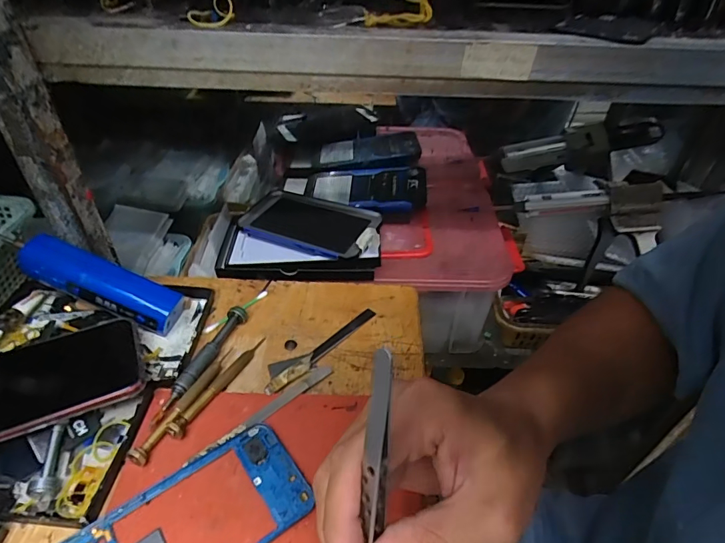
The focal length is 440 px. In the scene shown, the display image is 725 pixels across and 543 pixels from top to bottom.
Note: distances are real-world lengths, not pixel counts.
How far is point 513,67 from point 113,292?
1.159 feet

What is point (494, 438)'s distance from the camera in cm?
20.0

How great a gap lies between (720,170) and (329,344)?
561mm

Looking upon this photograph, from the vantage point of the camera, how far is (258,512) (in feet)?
0.92

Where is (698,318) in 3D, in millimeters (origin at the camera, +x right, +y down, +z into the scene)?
(225, 32, 303)

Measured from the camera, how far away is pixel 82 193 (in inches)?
14.34

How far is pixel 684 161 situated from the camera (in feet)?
1.93

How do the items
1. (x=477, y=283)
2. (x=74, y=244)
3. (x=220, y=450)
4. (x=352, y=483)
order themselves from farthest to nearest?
(x=477, y=283) → (x=74, y=244) → (x=220, y=450) → (x=352, y=483)

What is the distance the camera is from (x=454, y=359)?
0.60 metres

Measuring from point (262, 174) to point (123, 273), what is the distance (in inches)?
15.45

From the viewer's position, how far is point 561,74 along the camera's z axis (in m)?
0.31

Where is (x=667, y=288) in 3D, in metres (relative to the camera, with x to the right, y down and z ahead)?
(0.223, 0.013, 0.331)

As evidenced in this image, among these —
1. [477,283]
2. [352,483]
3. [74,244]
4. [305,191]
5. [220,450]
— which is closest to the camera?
[352,483]

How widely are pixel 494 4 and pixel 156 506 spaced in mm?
410

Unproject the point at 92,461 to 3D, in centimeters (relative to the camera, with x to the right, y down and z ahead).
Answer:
(-18.7, 13.2, 30.3)

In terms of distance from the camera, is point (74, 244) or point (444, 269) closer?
point (74, 244)

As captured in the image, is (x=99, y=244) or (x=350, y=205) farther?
(x=350, y=205)

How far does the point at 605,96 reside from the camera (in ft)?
1.07

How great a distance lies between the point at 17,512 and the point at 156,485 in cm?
8.4

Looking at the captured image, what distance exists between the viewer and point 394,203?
1.775 feet

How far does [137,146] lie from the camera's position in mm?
789

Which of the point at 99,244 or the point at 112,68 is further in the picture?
the point at 99,244

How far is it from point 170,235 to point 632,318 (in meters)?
0.58
